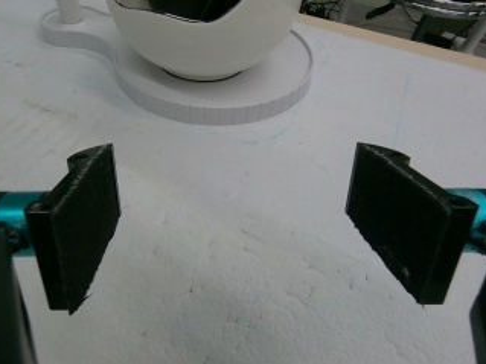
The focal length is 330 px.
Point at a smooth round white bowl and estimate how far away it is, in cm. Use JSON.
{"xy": [203, 51], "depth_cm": 20.2}
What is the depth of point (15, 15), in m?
0.342
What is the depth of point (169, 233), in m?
0.176
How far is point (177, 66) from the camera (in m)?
0.220
